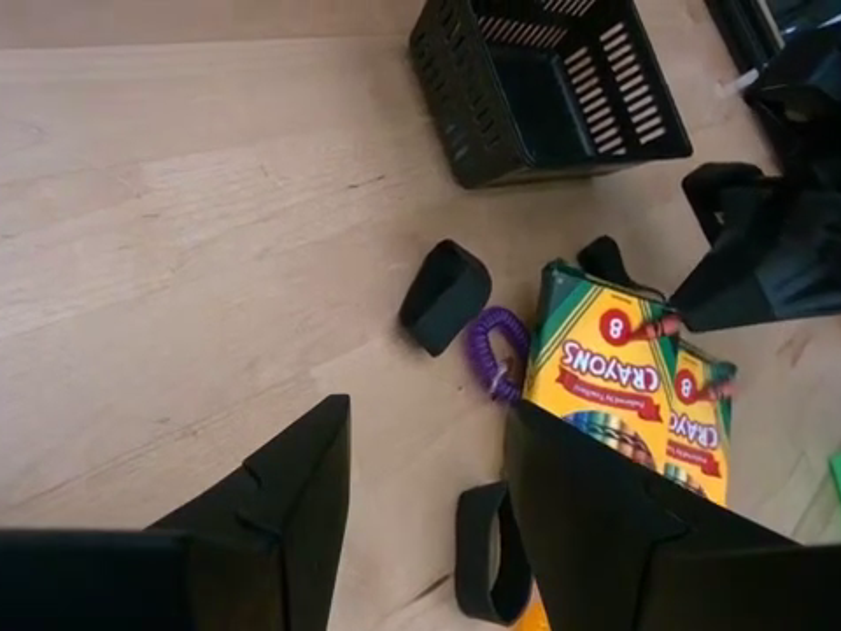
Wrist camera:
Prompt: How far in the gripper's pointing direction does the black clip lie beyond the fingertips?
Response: 0.141m

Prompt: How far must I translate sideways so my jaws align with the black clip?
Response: right: 0.022m

